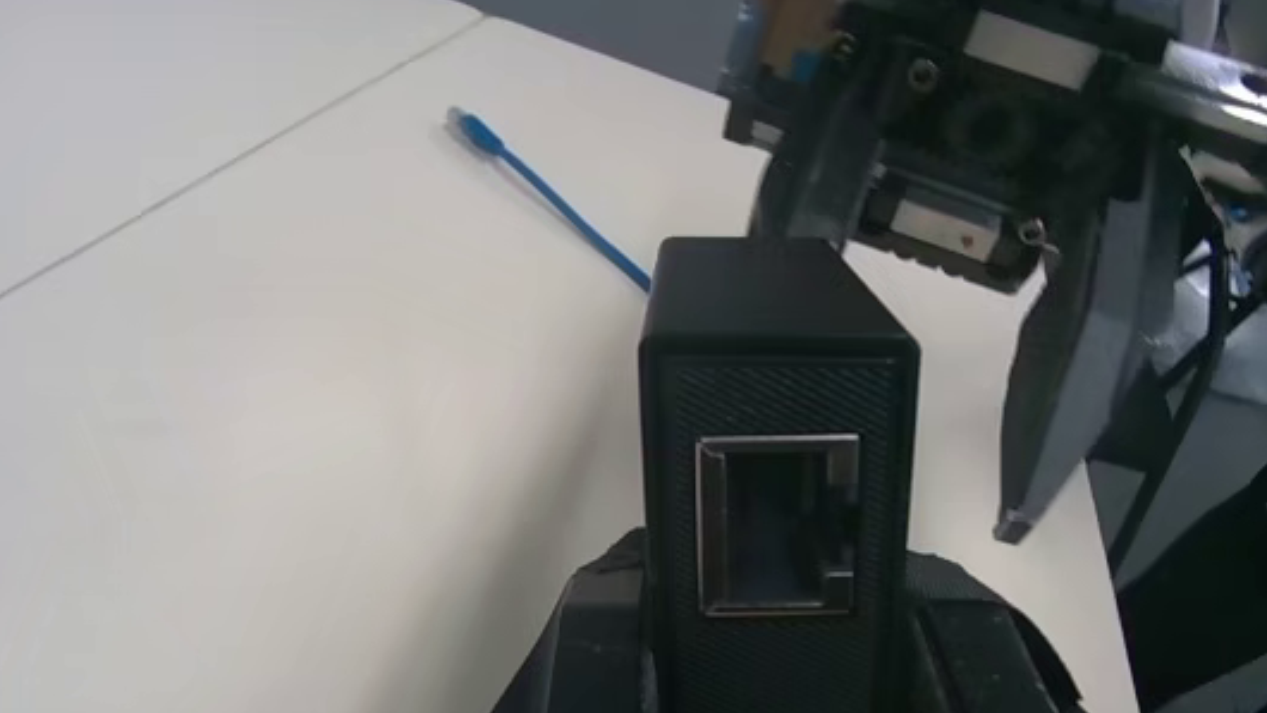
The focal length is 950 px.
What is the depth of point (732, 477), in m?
0.07
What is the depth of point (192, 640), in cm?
22.6
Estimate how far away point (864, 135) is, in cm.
15.1
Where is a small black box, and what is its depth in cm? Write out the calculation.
Location: (780, 369)
Edges: (651, 595), (902, 595)
Size in pixels = 902 − 651 = 251 px
Physical size ≈ 1.9 cm
Depth = focal length × physical size / size in pixels = 950 × 1.9 / 251 = 7.2 cm
